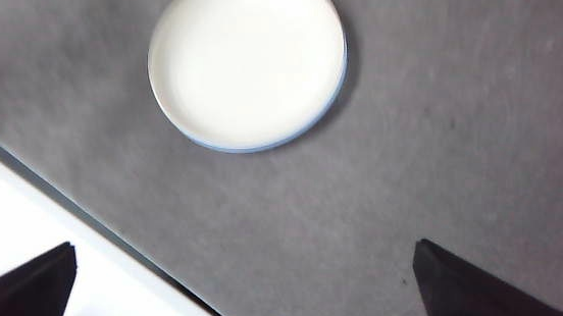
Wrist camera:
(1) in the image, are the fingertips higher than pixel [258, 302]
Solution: yes
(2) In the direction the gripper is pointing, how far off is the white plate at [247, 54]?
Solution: 0.393 metres
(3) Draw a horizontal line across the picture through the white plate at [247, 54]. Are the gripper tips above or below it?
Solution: below
